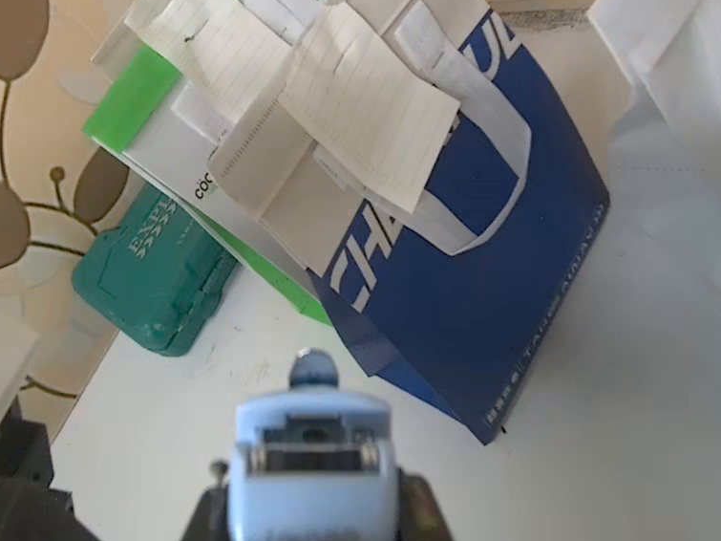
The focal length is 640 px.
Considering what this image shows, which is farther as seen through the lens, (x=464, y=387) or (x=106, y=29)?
(x=106, y=29)

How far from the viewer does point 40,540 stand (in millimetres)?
175

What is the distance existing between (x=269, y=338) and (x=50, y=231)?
0.29 metres

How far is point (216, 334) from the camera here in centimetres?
63.7

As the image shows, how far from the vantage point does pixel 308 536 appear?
0.09 meters

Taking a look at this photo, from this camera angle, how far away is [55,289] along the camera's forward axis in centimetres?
71.3

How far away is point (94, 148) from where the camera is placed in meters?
0.70

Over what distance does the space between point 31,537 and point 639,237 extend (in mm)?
419

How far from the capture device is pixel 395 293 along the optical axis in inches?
14.57

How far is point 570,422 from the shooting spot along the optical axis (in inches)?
17.41

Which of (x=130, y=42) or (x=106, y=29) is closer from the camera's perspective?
(x=130, y=42)

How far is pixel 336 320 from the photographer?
1.329 ft

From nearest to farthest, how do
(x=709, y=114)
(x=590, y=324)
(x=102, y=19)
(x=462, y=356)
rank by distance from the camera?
(x=709, y=114)
(x=462, y=356)
(x=590, y=324)
(x=102, y=19)

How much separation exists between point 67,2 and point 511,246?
1.758ft

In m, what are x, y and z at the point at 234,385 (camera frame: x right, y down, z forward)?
(-0.116, 0.093, 0.597)

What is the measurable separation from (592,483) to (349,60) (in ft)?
0.91

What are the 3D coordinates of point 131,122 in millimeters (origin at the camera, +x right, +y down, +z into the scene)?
(-153, -92, 405)

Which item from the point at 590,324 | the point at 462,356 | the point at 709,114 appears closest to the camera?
the point at 709,114

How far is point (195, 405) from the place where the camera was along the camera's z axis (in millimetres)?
608

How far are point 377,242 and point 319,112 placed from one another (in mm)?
77

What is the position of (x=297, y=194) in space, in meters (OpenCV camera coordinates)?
(-0.033, -0.038, 0.323)

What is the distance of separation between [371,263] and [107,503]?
399mm

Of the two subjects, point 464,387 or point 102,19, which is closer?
point 464,387
